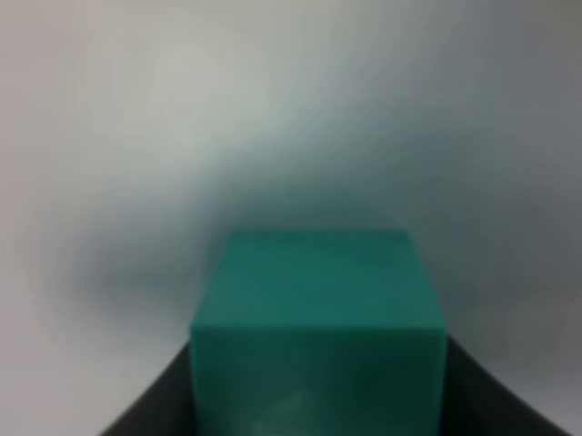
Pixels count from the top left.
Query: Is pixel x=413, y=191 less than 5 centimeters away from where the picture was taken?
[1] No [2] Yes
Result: 1
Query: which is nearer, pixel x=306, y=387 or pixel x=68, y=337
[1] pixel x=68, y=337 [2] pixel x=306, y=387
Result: 2
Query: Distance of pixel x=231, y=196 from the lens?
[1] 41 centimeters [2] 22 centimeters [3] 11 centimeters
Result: 3
